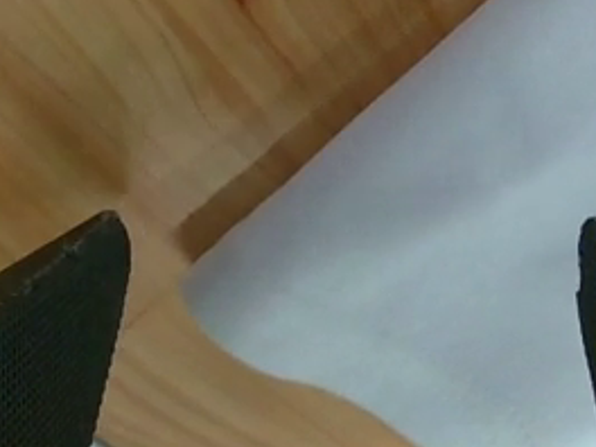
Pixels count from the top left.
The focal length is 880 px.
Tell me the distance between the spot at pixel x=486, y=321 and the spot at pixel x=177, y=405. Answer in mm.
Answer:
67 millimeters.
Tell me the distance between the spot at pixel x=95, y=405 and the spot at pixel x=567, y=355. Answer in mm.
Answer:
104 millimeters.
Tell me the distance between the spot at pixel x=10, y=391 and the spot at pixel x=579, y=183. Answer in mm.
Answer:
112 millimeters.
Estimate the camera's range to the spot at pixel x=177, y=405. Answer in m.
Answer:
0.193 meters.
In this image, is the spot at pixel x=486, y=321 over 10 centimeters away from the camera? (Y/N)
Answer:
Y.
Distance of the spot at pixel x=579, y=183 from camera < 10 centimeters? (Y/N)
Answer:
N.
